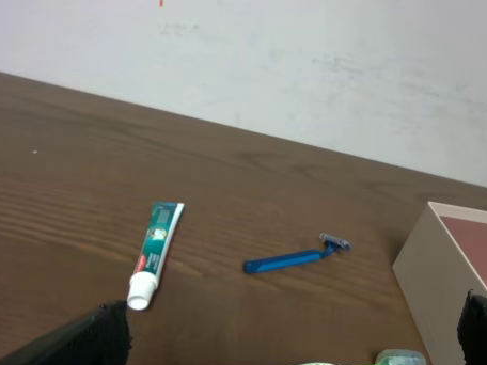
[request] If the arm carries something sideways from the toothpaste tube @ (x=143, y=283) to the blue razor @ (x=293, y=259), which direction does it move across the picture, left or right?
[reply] Right.
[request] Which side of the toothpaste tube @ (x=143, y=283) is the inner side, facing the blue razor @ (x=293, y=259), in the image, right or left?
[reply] Right.
